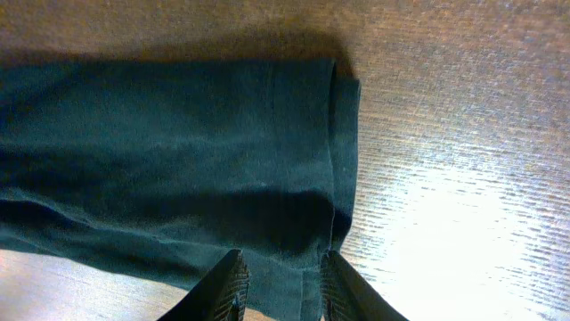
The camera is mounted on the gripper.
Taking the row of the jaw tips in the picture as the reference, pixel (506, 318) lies below it.
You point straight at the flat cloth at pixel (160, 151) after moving 6.0 centimeters to the left and 1.6 centimeters up.
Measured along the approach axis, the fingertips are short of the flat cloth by 5.9 centimeters.
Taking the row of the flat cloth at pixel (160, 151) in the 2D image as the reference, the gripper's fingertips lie below it.
